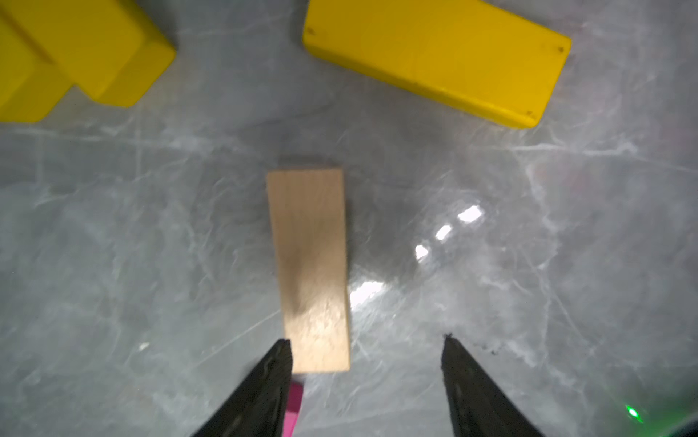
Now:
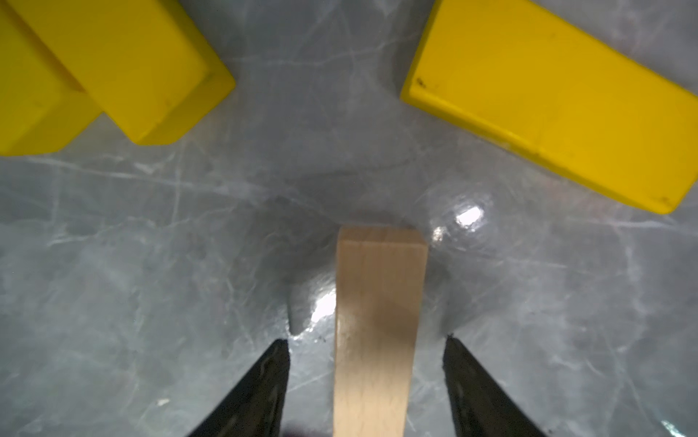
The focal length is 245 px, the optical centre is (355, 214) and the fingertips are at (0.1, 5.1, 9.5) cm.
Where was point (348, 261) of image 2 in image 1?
[276, 190]
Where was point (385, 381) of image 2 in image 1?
[324, 296]
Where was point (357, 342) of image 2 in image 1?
[295, 263]
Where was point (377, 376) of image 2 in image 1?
[317, 293]
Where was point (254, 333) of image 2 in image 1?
[216, 273]
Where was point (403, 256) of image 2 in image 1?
[321, 181]
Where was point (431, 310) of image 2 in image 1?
[366, 241]
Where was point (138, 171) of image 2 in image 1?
[105, 134]
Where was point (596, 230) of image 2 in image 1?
[496, 155]
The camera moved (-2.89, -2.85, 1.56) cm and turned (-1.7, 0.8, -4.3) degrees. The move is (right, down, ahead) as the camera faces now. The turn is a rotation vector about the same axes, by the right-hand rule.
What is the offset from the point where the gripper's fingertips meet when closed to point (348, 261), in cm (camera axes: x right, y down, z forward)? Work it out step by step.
Match in image 1: (276, 190)
Lens distortion: small
With the camera's turn undone = (276, 190) rotated by (1.7, -0.8, 4.3) degrees = (274, 176)
Disparity in y = 176 − 261 = -85 px
Pixels from centre = 176 − 214 = -38 px
Depth = (focal length × move down − pixels from centre × move ahead) / disparity = (245 × (-2.85) − (-38) × 1.56) / (-85) = (-698.25 − (-59.28)) / (-85) = -638.97 / (-85) = 7.5 cm
Right of the camera = (x − centre x) × depth / focal length = (348 − 355) × 7.5 / 245 = -0.2 cm
Down from the camera = (y − centre y) × depth / focal length = (261 − 214) × 7.5 / 245 = 1.4 cm
Offset = (right, down, depth) − fingertips = (-0.2, 1.4, 7.5) − (0.1, 5.1, 9.5) = (-0.3, -3.7, -2.0) cm
If I closed now, would that point be between the fingertips? no
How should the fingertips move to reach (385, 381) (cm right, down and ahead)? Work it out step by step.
Match in image 1: (324, 296)
Lens distortion: small
With the camera's turn undone = (324, 296) rotated by (1.7, -0.8, 4.3) degrees = (315, 286)
Disparity in y = 286 − 381 = -95 px
Pixels from centre = 286 − 214 = 72 px
Depth = (focal length × move down − pixels from centre × move ahead) / disparity = (245 × (-2.85) − 72 × 1.56) / (-95) = (-698.25 − 112.32) / (-95) = -810.57 / (-95) = 8.5 cm
Right of the camera ≈ 1.0 cm
Down from the camera ≈ 5.4 cm
Offset = (right, down, depth) − fingertips = (1.0, 5.4, 8.5) − (0.1, 5.1, 9.5) = (0.9, 0.3, -1.0) cm
If I closed now, would that point be between the fingertips? yes
